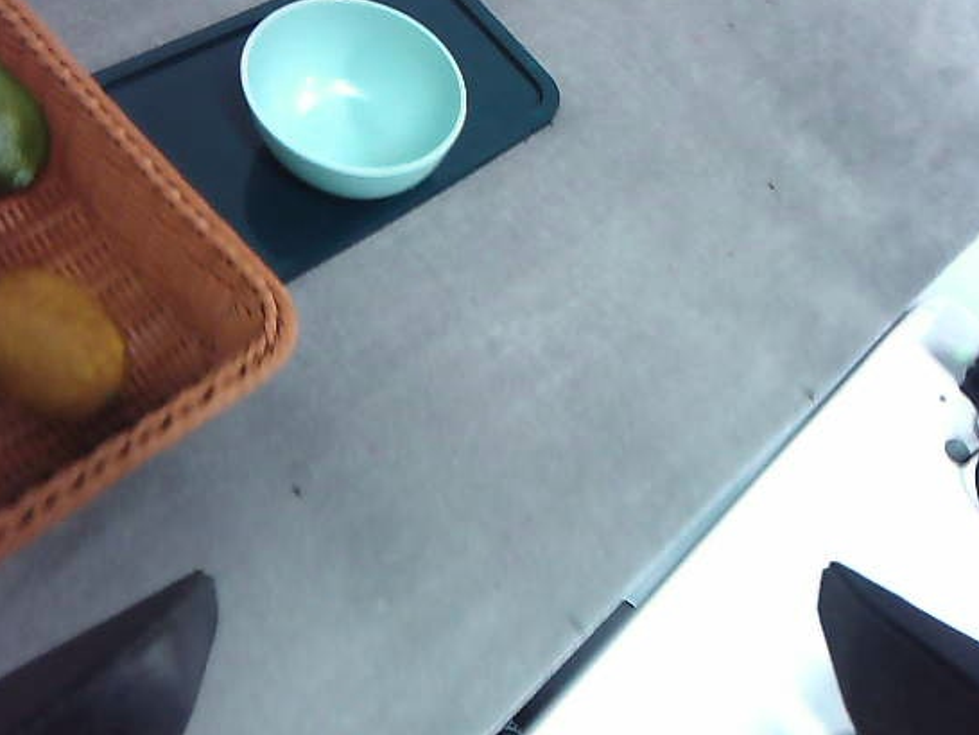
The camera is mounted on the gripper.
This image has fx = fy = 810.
The way the brown wicker basket at column 110, row 217 must go, vertically in the frame, to land at the mint-green bowl at column 354, row 88 is up.
To place the brown wicker basket at column 110, row 217 at the mint-green bowl at column 354, row 88, the robot would have to move it horizontally to the right in the image.
